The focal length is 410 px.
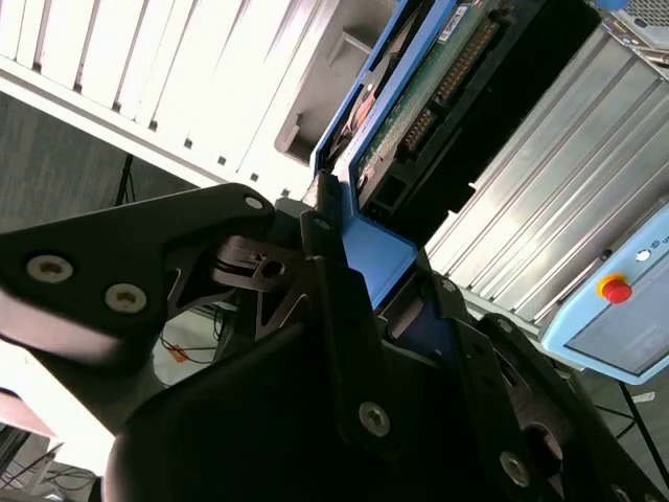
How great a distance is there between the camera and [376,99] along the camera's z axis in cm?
17.4

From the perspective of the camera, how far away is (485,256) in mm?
532

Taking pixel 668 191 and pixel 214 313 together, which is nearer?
pixel 668 191

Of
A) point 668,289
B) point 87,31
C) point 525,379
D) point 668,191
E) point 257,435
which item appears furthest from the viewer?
point 668,289

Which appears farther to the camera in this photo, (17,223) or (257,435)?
(17,223)

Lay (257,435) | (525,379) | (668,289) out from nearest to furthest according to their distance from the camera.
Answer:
(257,435), (525,379), (668,289)

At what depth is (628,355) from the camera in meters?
0.587

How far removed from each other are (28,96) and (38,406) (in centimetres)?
47.5

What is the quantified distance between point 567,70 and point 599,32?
41 mm

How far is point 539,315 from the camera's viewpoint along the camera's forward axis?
582 mm

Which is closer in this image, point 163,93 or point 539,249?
point 163,93

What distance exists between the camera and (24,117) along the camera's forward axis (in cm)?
121.4

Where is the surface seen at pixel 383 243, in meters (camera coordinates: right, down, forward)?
(0.016, -0.002, 0.130)

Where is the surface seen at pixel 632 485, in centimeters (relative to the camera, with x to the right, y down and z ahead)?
(6.3, 5.0, 8.6)

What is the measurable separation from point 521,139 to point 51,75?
496mm

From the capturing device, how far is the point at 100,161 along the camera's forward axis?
128.3 centimetres

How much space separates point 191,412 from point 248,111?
0.417 metres

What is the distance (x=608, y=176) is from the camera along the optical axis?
476 millimetres

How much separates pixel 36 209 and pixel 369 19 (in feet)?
4.706

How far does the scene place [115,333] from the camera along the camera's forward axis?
0.208 ft

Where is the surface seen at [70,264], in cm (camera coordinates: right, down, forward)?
(-4.5, 0.3, 7.0)

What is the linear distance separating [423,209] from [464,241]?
414 millimetres

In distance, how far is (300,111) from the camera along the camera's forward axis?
0.427m
